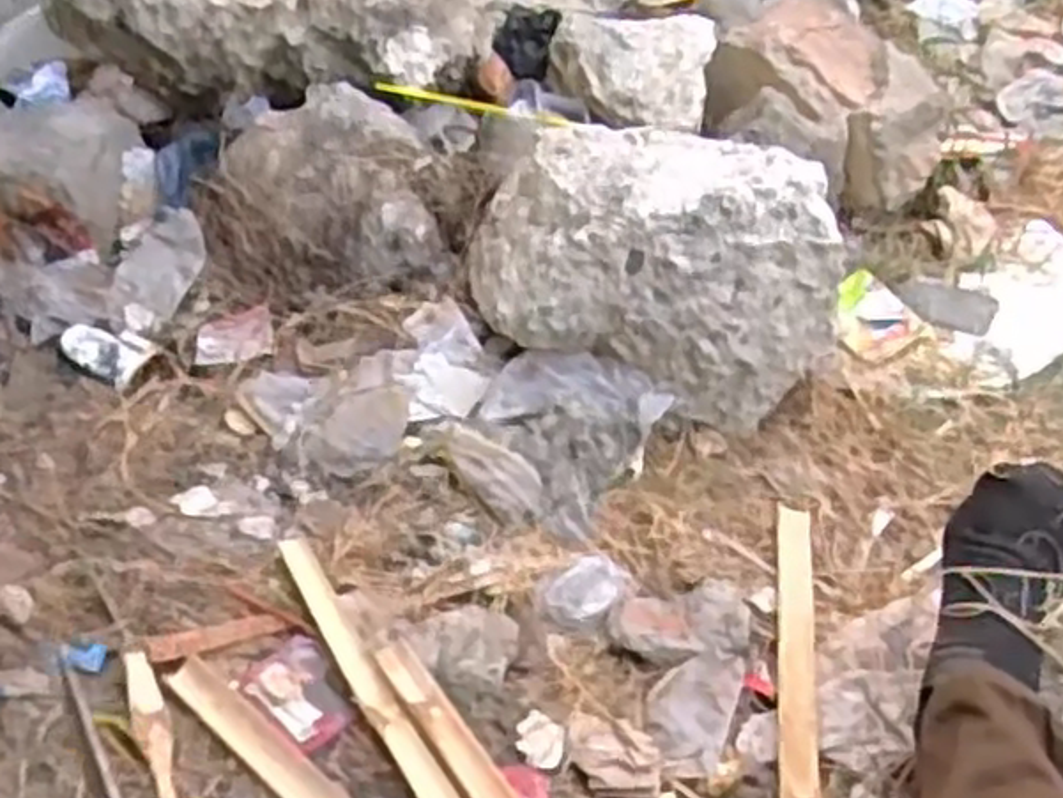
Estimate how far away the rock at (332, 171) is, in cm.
127.2
